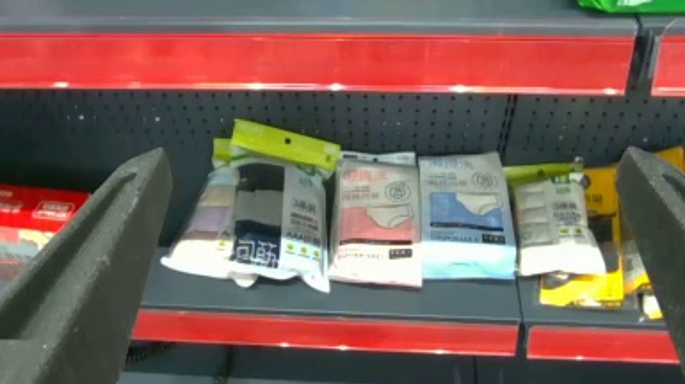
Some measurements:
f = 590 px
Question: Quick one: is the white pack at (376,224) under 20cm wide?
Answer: Yes.

